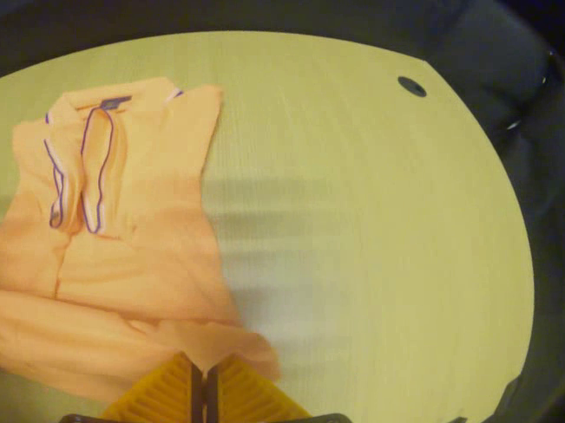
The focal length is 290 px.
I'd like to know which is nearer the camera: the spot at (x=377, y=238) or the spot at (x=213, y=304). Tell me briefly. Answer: The spot at (x=213, y=304) is the nearer one.
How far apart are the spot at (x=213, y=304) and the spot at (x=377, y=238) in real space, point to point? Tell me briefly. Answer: Roughly 16.5 centimetres in a straight line.
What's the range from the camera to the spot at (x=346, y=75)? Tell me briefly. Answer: Somewhere near 38.1 centimetres.
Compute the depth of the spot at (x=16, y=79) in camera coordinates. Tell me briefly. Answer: 28.6 centimetres, roughly.
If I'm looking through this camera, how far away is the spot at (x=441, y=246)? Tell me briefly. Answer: 27.2 centimetres, roughly.
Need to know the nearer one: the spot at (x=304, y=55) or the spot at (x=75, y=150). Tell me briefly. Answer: Closer: the spot at (x=75, y=150)
